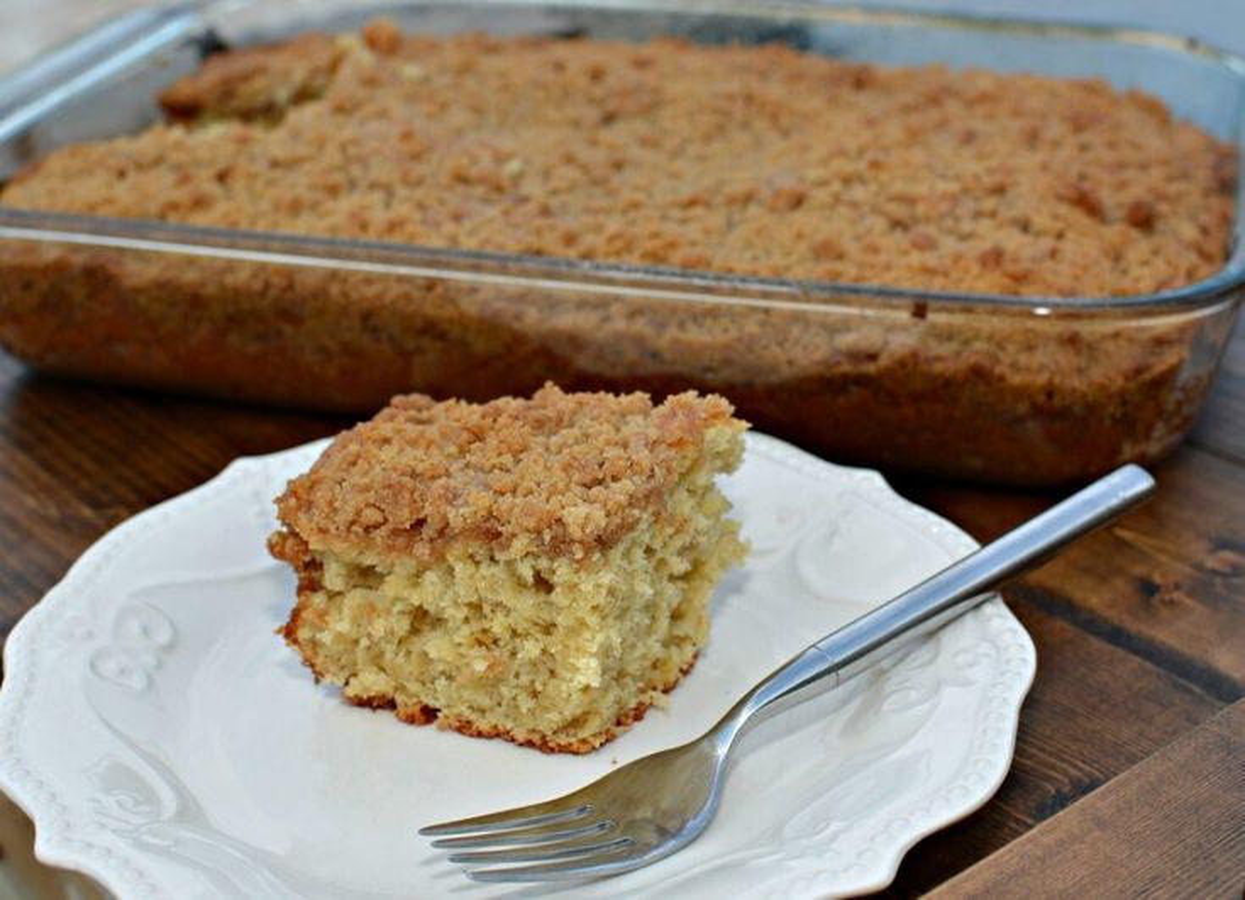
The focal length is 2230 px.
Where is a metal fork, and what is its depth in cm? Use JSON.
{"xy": [700, 766], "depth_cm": 41.9}
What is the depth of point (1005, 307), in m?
0.498
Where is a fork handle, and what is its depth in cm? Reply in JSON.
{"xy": [937, 600], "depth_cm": 43.9}
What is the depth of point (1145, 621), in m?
0.481
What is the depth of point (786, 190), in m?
0.576
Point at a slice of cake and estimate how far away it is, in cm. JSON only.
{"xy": [514, 560], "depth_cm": 42.6}
